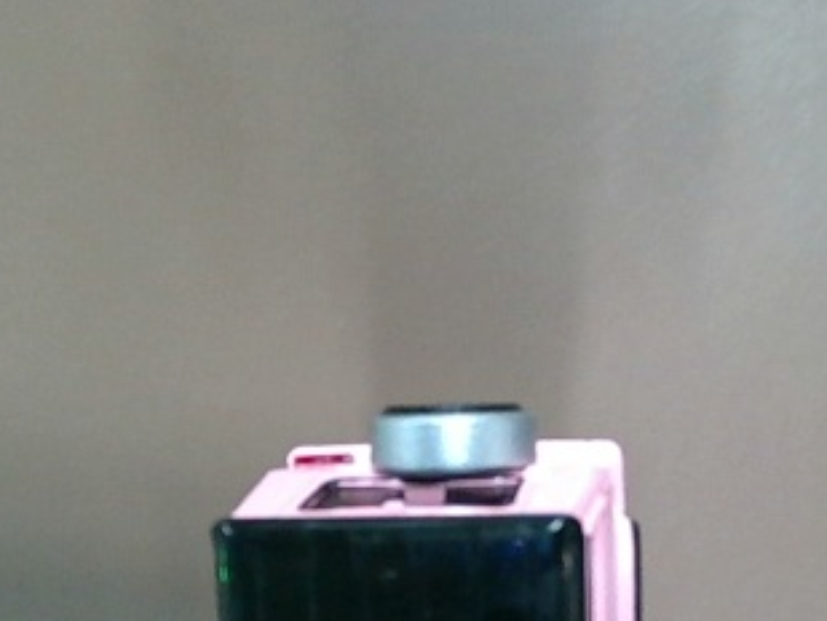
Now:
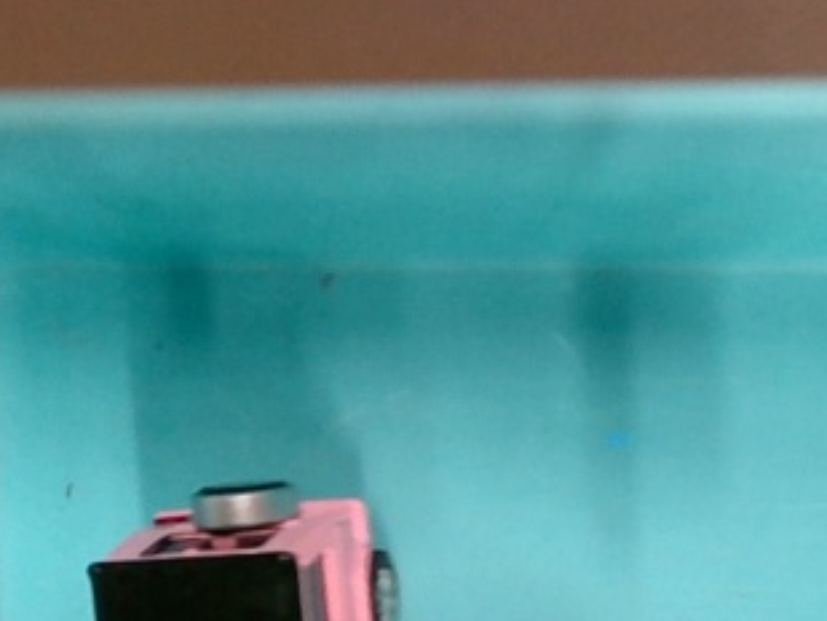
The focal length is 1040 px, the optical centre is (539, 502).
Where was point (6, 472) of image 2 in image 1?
out of view
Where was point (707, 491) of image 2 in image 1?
out of view
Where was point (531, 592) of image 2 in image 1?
out of view
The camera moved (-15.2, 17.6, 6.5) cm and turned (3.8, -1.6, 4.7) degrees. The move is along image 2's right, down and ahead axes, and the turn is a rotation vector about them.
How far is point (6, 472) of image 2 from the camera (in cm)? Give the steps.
Same point in image 1: out of view, so can't triangulate
Estimated depth ≈ 25.0 cm
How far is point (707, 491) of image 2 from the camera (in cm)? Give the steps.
Same point in image 1: out of view, so can't triangulate
Estimated depth ≈ 23.5 cm
